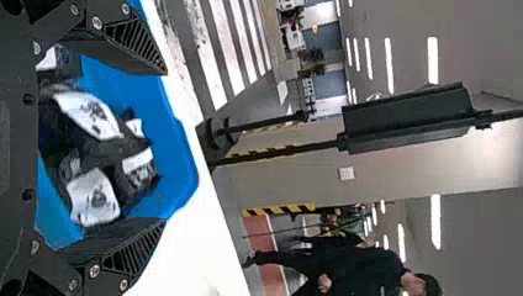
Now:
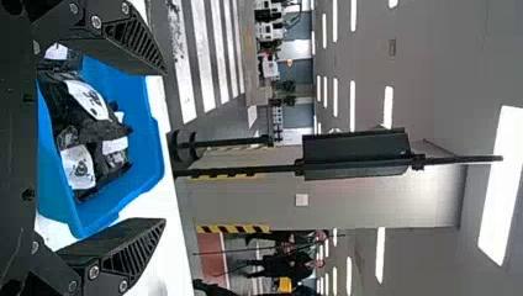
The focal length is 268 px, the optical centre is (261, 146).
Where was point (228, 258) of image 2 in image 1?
[277, 238]
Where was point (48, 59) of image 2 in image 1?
[36, 70]
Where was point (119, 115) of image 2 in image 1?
[134, 124]
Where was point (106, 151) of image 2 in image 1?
[128, 168]
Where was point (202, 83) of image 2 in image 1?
[228, 66]
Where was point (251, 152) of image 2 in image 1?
[287, 130]
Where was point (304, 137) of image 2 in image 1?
[343, 108]
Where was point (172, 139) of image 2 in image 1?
[206, 128]
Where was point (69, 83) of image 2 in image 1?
[61, 98]
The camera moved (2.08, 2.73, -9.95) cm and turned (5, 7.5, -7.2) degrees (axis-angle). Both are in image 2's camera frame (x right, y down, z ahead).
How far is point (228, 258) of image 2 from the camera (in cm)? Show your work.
Same point in image 1: (277, 238)
Lens distortion: small
Corrected for the turn = (277, 238) rotated by (-5, -7.5, 7.2) degrees = (228, 264)
Disparity in y = 264 - 258 = 6 px, too small to triangulate
Depth by eye ≈ 410.6 cm
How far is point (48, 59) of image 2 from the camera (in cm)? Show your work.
Same point in image 1: (36, 70)
Lens distortion: small
Corrected for the turn = (36, 70) rotated by (-5, -7.5, 7.2) degrees = (-12, 54)
Disparity in x = -12 - 48 = -60 px
Pixels from centre = -12 - 261 = -273 px
Depth = (focal length × move right - pixels from centre × move ahead) / disparity = (268 × 2.08 - (-273) × (-9.95)) / (-60) = (557.44 - 2716.35) / (-60) = -2158.91 / (-60) = 36.0 cm
